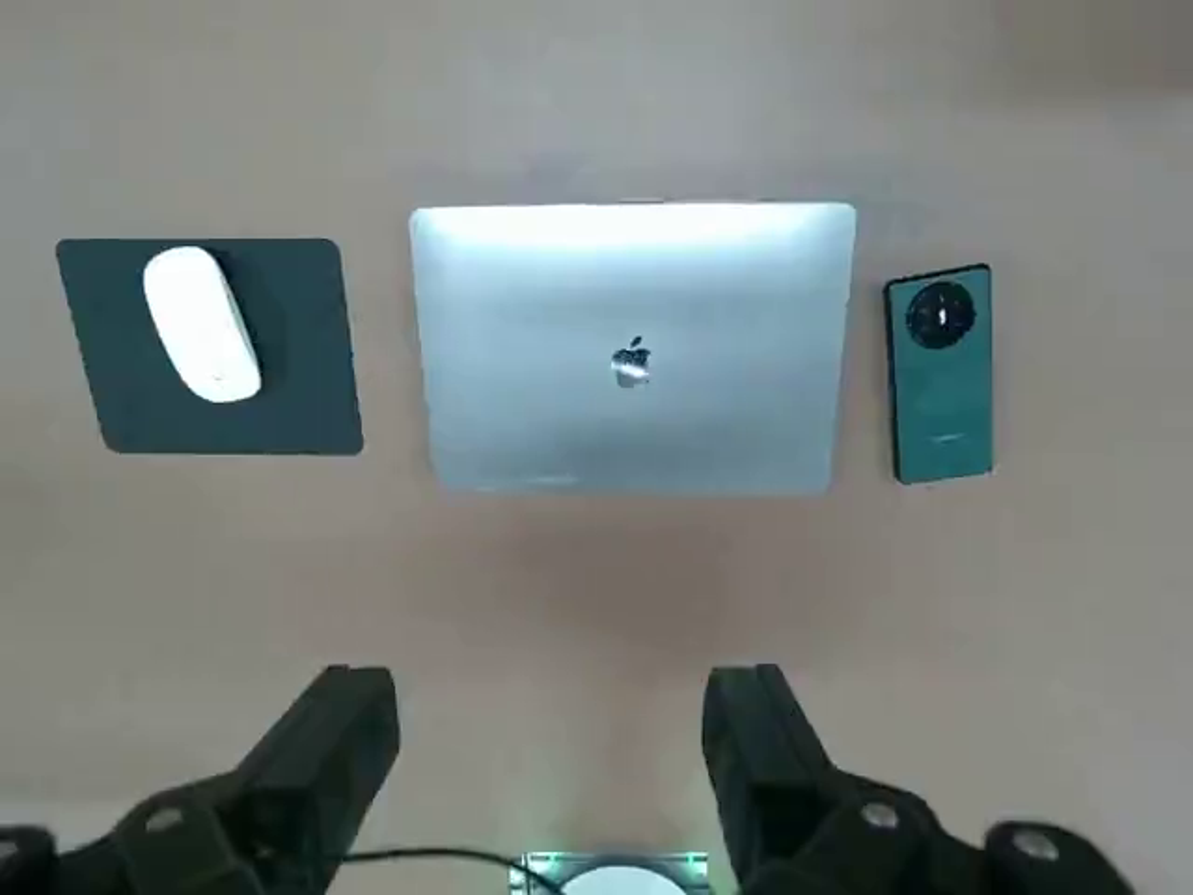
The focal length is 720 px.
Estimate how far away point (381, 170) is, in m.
0.50
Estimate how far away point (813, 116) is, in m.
0.48
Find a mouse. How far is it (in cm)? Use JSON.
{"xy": [200, 327], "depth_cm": 50.9}
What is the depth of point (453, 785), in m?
0.68
